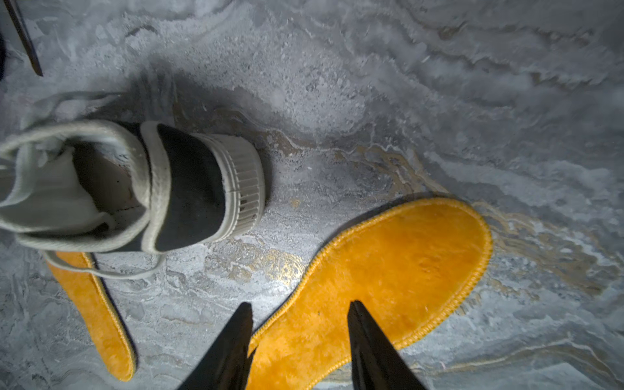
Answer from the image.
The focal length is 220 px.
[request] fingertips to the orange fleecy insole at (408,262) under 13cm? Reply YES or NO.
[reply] YES.
